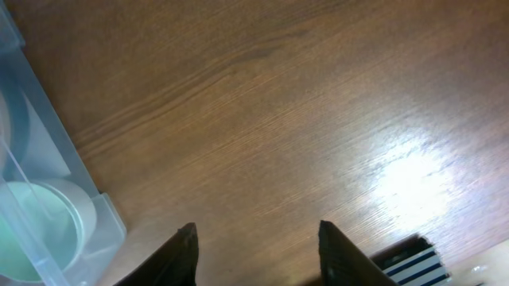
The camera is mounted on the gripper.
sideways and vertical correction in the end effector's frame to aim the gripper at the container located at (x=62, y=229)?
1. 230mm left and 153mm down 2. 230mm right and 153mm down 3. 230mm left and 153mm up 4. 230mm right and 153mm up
1
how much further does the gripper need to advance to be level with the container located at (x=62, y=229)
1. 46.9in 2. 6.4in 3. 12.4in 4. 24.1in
2
